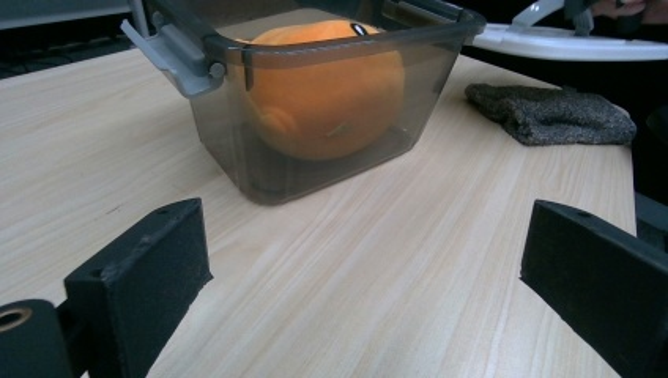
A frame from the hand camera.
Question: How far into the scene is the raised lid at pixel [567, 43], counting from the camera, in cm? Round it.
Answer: It's roughly 31 centimeters from the lens.

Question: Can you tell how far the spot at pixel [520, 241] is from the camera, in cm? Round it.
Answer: Maybe 27 centimeters.

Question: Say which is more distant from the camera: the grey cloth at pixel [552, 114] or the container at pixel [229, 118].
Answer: I'd go with the grey cloth.

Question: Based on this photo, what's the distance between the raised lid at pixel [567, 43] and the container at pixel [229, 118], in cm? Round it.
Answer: 31 centimeters or so.

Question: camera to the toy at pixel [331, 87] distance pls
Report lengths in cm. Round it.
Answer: Estimated at 22 centimeters.

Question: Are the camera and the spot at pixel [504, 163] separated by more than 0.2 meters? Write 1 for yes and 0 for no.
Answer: 1

